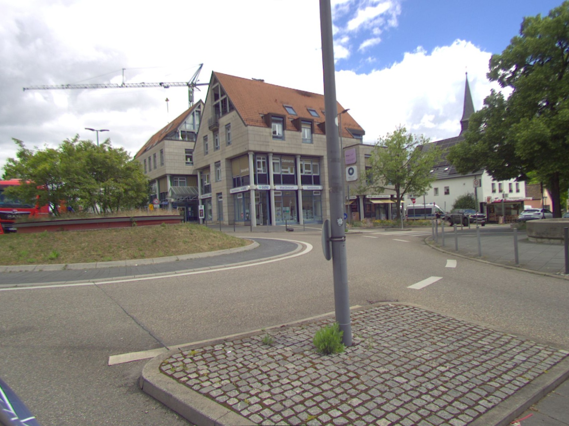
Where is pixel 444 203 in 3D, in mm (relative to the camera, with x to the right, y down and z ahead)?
(21848, -1259, 48754)

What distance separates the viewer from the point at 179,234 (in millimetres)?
13710

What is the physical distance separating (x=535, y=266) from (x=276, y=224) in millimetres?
27896

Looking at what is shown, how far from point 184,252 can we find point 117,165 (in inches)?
258

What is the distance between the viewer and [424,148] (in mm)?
33631

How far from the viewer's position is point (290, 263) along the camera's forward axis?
1030 cm

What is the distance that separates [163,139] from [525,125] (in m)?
45.7

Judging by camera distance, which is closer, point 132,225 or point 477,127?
point 132,225

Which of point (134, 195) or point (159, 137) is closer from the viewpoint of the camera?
point (134, 195)

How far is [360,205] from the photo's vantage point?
39.2m

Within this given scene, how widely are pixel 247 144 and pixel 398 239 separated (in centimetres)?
1900

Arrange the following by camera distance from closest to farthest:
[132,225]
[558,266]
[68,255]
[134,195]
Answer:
[558,266]
[68,255]
[132,225]
[134,195]

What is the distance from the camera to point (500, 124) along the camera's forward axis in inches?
847

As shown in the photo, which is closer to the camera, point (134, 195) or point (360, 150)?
point (134, 195)

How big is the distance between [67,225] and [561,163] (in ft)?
74.5

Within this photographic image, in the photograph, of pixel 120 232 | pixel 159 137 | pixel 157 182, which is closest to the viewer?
pixel 120 232

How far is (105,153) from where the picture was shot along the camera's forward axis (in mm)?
15969

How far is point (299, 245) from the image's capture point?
15744 mm

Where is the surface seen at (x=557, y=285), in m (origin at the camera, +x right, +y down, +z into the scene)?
(5.12, 1.34, 6.73)

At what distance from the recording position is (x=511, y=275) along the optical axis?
786cm

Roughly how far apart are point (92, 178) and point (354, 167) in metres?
29.1

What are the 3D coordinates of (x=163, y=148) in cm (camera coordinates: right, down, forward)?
(-1582, -822, 4600)

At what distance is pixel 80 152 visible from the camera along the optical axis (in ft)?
45.9
